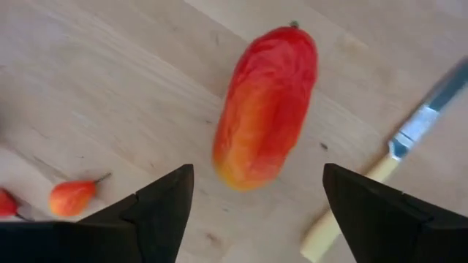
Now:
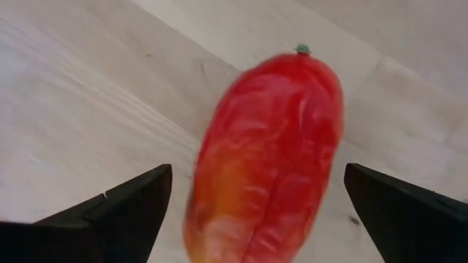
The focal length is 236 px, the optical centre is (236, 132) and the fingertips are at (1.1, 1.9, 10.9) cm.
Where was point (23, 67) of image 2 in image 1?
[65, 37]
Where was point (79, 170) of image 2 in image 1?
[117, 121]
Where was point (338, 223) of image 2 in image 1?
[311, 149]
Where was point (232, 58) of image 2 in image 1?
[241, 31]
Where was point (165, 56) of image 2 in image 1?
[188, 29]
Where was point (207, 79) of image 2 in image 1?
[220, 47]
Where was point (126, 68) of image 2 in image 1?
[156, 38]
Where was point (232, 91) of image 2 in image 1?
[250, 50]
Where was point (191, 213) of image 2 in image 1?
[220, 135]
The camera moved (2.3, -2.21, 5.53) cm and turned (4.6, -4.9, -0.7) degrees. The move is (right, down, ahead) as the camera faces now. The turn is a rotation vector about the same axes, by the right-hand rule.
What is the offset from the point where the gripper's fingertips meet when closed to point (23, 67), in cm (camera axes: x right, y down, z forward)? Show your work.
Same point in image 1: (65, 37)
Lens distortion: small
Without the rotation = (65, 37) rotated by (-4.6, 4.9, 0.7) degrees = (99, 61)
Shift in x = 99 − 23 = 76 px
Pixels from centre = 99 − 236 = -137 px
Depth = (focal length × move right − pixels from centre × move ahead) ÷ shift = (236 × 2.3 − (-137) × 5.53) ÷ 76 = (542.8 − (-757.61)) ÷ 76 = 1300.41 ÷ 76 = 17.1 cm
Right of the camera ≈ -15.6 cm
Down from the camera ≈ -4.8 cm
Offset = (right, down, depth) − fingertips = (-15.6, -4.8, 17.1) − (1.1, 1.9, 10.9) = (-16.7, -6.7, 6.2) cm
Would closing now pinch that exact spot? no
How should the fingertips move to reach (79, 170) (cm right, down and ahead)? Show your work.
Same point in image 1: (117, 121)
Lens distortion: small
Without the rotation = (117, 121) rotated by (-4.6, 4.9, 0.7) degrees = (141, 139)
Shift in x = 141 − 79 = 62 px
Pixels from centre = 141 − 236 = -95 px
Depth = (focal length × move right − pixels from centre × move ahead) ÷ shift = (236 × 2.3 − (-95) × 5.53) ÷ 62 = (542.8 − (-525.35)) ÷ 62 = 1068.15 ÷ 62 = 17.2 cm
Right of the camera = (x − centre x) × depth ÷ focal length = (79 − 236) × 17.2 ÷ 236 = -11.4 cm
Down from the camera = (y − centre y) × depth ÷ focal length = (170 − 132) × 17.2 ÷ 236 = 2.8 cm
Offset = (right, down, depth) − fingertips = (-11.4, 2.8, 17.2) − (1.1, 1.9, 10.9) = (-12.5, 0.9, 6.3) cm
Would closing now pinch that exact spot? no
